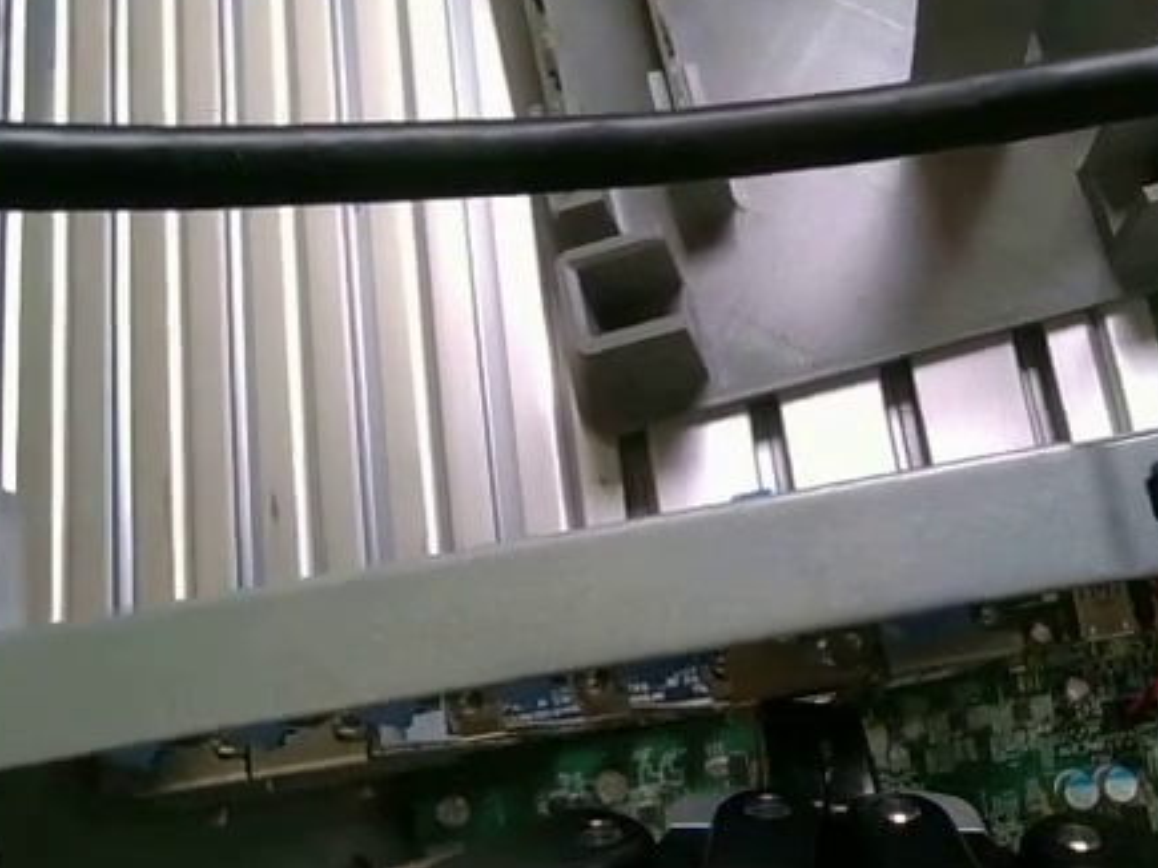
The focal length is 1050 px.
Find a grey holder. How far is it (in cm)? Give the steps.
Location: (632, 347)
Opposite edges: (566, 347), (687, 315)
Apparent size = sqrt((687 - 566)^2 + (347 - 315)^2) = 125 px
Physical size ≈ 3.3 cm
Depth = focal length * physical size / apparent size = 1050 * 3.3 / 125 = 27.7 cm
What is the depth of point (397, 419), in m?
0.319
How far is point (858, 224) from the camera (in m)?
0.311
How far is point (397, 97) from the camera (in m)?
0.347
